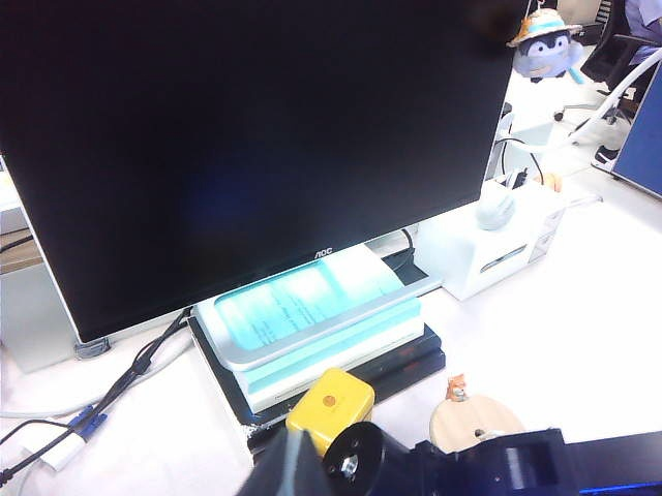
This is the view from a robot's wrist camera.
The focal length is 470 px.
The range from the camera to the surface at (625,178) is 100.6 in.
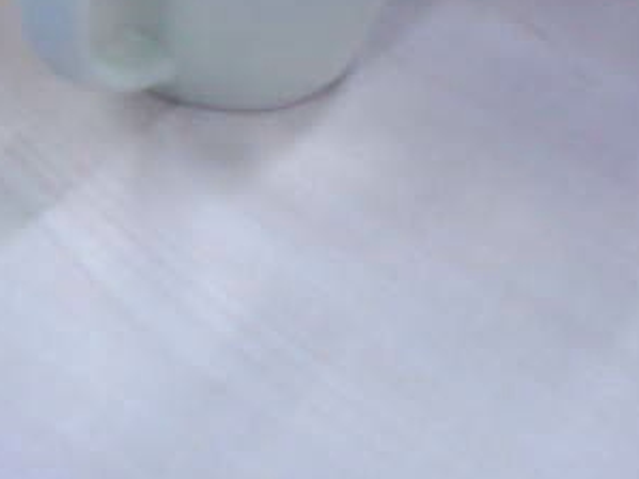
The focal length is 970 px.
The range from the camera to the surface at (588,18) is 12.6 in.
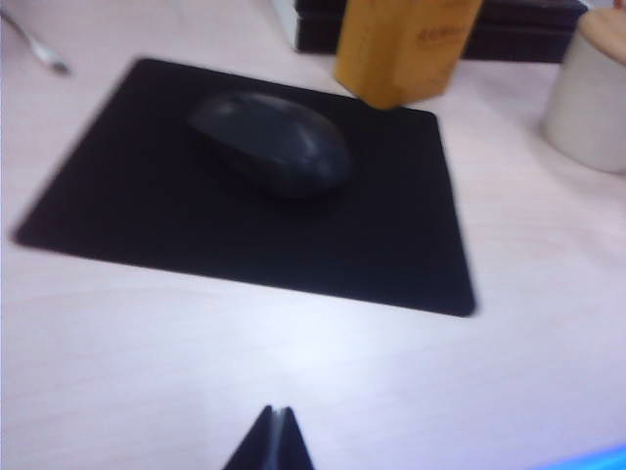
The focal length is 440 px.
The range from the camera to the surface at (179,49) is 13.3 in.
